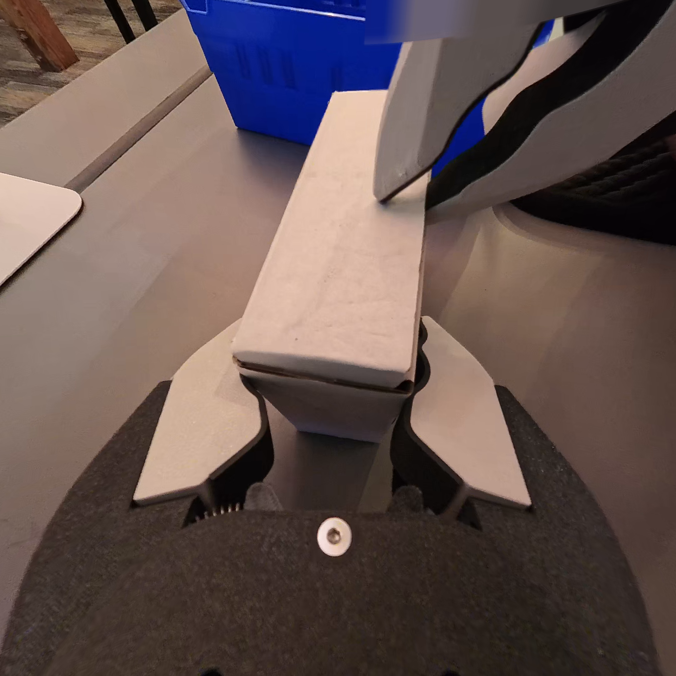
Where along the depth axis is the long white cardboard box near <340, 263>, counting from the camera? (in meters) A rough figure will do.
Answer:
~0.09m
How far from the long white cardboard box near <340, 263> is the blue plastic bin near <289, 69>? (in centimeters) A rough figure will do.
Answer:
~26cm
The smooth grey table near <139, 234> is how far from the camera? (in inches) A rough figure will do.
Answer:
~10in
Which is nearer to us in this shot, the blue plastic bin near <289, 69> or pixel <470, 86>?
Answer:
Pixel <470, 86>
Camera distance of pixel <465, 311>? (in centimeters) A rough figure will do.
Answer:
~21cm
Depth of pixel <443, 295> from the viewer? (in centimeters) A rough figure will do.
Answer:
~21cm
